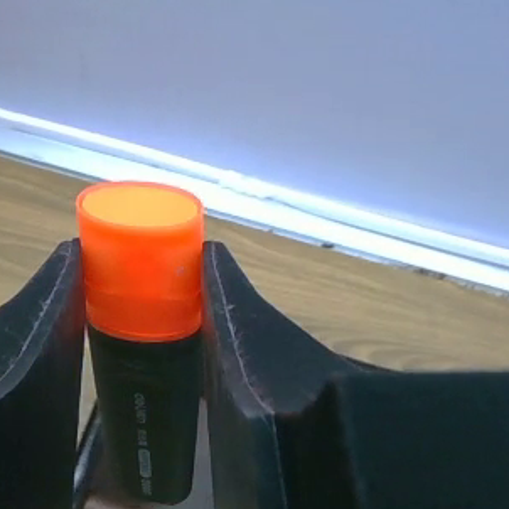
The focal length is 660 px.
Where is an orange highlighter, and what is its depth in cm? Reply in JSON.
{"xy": [142, 228], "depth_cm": 13.0}
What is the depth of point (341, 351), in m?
0.388
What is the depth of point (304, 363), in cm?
8.1
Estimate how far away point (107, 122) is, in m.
0.475
